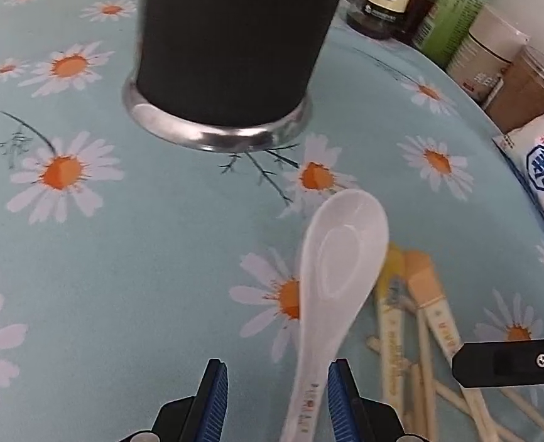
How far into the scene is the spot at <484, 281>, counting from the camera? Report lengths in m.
0.198m

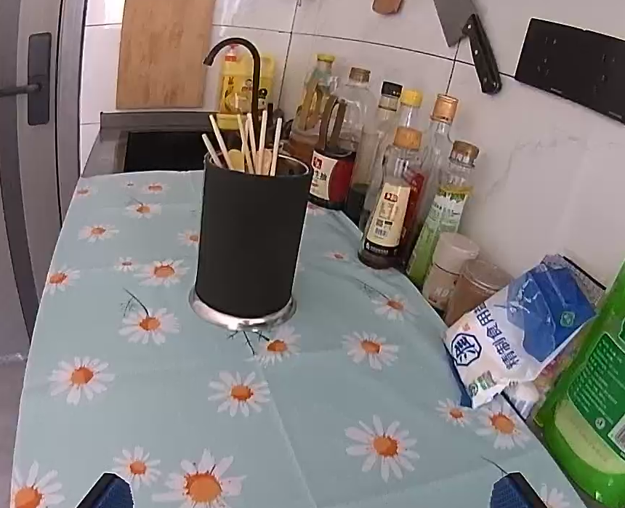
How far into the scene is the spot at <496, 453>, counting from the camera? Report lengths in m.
0.358m

